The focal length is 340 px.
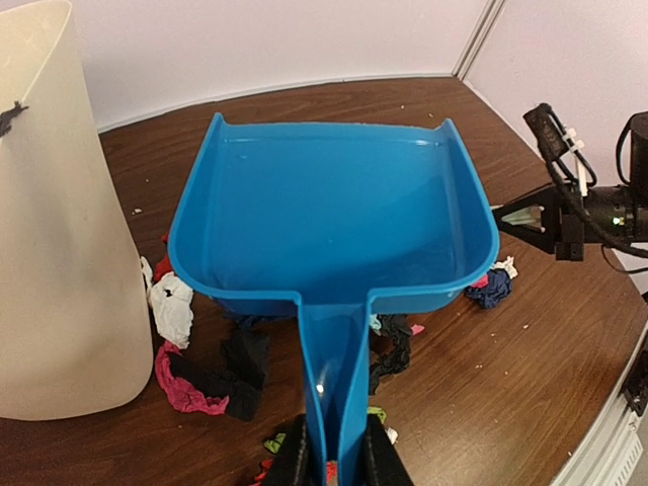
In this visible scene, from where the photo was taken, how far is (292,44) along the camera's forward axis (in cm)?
49.3

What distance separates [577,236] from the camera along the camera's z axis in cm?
25.6

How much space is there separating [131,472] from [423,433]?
0.279 meters

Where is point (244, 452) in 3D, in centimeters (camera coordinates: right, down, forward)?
(-7.7, 17.5, 25.8)

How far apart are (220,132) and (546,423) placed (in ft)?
1.473

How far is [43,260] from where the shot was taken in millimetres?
93

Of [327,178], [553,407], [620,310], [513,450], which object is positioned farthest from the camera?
[620,310]

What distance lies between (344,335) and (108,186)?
201mm

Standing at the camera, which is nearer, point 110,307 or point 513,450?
point 110,307

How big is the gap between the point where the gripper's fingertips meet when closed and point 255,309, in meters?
0.045

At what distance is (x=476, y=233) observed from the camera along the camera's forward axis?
0.404ft

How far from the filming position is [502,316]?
39.1cm

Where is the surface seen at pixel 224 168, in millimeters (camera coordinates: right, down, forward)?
(-52, -41, 155)

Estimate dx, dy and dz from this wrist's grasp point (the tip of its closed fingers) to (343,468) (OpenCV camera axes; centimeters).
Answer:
(0.2, -0.1, -2.1)

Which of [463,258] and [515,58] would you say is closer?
[463,258]

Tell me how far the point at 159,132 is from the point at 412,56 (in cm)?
54.1

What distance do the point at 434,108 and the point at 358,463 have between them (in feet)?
2.185

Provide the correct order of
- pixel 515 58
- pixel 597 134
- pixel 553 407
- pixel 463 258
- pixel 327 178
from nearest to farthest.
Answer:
pixel 463 258 → pixel 327 178 → pixel 553 407 → pixel 597 134 → pixel 515 58

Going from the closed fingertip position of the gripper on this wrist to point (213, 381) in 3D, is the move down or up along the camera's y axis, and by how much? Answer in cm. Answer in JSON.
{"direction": "down", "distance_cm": 5.6}

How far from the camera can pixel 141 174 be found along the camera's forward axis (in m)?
0.385

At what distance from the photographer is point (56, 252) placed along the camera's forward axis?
4.02 inches

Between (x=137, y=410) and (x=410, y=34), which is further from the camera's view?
(x=410, y=34)

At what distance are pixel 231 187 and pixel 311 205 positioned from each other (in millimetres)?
39

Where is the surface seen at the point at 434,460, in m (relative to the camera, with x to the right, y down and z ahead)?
(0.101, 0.205, 0.285)

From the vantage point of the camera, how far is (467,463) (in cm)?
28.8

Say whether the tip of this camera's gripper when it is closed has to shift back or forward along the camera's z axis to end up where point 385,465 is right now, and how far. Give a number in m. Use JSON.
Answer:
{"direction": "back", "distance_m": 0.028}

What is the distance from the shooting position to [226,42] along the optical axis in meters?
0.432
